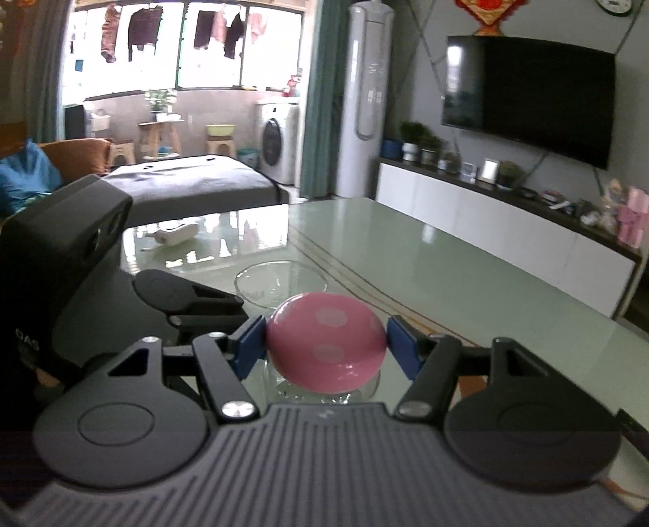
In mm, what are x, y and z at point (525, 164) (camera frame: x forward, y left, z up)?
(1996, -1529, 745)

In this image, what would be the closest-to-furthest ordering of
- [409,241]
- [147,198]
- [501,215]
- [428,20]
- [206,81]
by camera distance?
[409,241], [147,198], [501,215], [428,20], [206,81]

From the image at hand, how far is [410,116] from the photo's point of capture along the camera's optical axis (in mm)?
2854

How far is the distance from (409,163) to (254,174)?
1.58 metres

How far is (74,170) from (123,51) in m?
2.10

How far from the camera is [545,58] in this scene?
145.8 centimetres

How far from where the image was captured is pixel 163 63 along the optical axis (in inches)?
106.14

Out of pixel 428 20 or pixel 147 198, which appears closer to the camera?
pixel 147 198

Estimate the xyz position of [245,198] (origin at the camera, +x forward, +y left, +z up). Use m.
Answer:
(1.382, 0.399, 0.286)

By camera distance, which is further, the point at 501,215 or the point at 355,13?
the point at 355,13

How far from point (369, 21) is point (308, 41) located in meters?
0.73

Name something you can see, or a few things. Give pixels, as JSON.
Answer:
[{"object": "pink cap", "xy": [327, 342]}]

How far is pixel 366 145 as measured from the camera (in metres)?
2.92

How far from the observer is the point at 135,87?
8.640ft

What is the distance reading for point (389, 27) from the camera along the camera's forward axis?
246.2 cm

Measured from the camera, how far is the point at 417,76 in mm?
2633

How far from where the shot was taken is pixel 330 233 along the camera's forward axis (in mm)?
767

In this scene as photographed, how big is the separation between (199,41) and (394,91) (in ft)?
8.00
